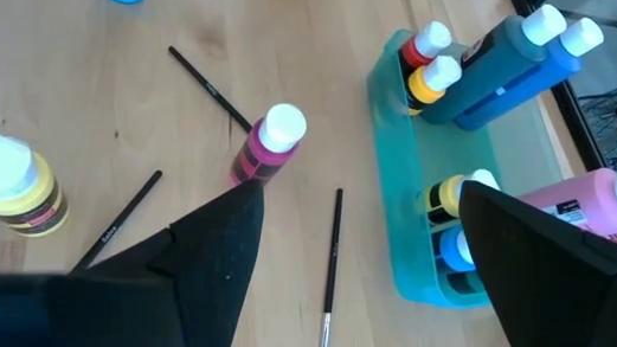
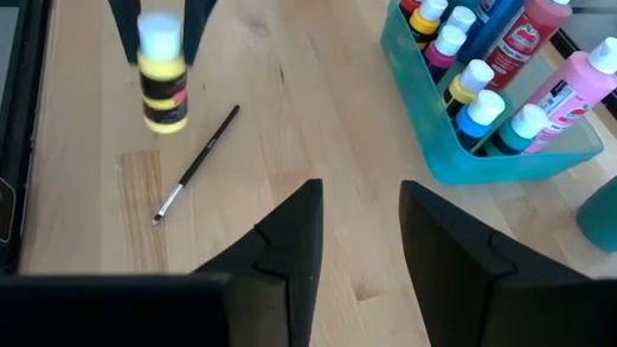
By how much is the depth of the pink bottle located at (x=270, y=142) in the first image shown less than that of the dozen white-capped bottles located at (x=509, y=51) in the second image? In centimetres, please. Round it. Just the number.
22
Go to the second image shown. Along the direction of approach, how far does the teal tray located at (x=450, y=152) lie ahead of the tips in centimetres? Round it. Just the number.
25
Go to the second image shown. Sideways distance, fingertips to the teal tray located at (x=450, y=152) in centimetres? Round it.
right by 11
